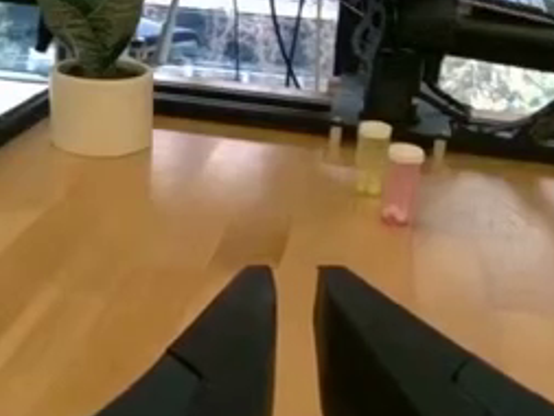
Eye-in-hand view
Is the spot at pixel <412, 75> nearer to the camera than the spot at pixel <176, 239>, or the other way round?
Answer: spot at pixel <176, 239>
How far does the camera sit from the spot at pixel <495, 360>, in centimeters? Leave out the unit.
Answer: 42.6
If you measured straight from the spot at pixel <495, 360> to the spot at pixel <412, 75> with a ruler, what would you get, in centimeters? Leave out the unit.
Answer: 35.0
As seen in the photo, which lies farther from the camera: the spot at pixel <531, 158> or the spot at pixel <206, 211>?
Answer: spot at pixel <531, 158>
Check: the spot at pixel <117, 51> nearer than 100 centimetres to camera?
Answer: Yes
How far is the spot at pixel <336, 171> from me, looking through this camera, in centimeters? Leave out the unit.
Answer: 66.6
